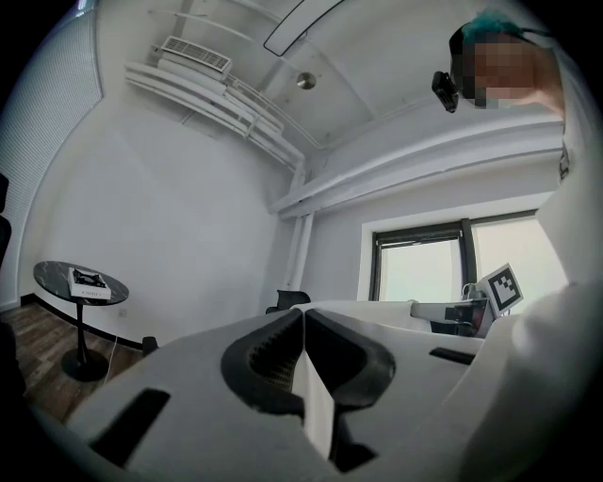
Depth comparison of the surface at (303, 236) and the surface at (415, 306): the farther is the surface at (303, 236).
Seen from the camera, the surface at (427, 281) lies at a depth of 1.1 m.
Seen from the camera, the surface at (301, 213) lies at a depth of 1.8 m.
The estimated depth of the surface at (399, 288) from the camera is 1.2 m.
